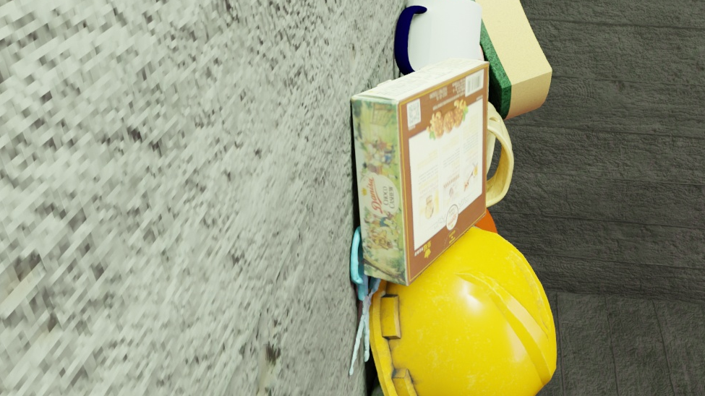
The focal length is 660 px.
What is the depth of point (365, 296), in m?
0.549
